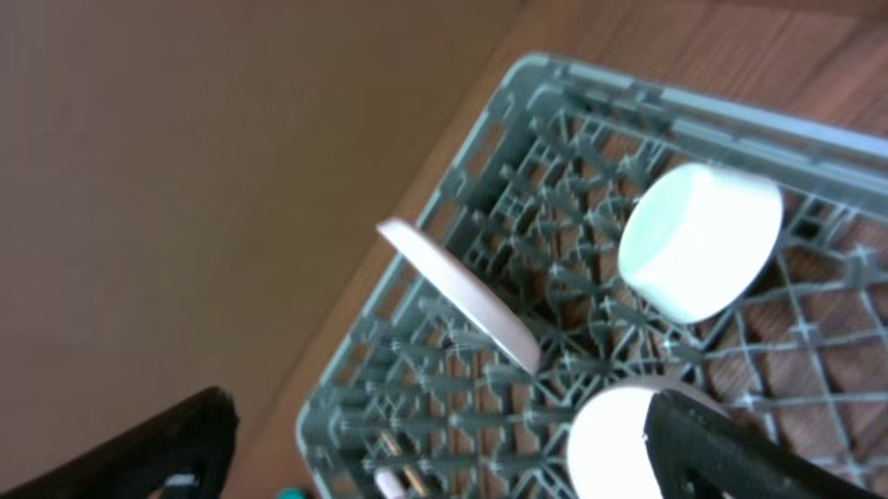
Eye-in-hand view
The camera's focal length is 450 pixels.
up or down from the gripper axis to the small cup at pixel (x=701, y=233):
down
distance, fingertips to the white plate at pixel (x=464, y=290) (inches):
8.3
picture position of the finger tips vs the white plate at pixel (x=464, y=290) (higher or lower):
lower
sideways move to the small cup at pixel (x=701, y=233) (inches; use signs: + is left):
-6.7
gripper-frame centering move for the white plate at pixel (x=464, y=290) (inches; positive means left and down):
[-0.6, 3.2]
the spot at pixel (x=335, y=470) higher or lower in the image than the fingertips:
lower
